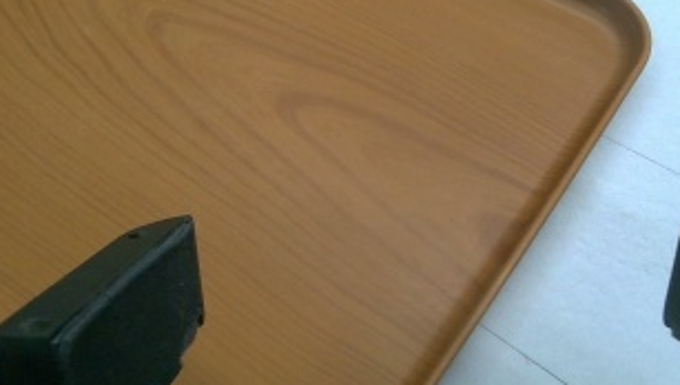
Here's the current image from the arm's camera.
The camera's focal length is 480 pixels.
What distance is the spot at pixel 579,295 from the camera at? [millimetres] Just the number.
163
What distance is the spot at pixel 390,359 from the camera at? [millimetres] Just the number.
161
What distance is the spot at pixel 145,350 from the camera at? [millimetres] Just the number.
76
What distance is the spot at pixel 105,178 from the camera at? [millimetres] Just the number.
210
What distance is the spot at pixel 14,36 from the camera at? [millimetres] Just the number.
257
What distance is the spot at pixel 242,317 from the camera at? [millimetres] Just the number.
175
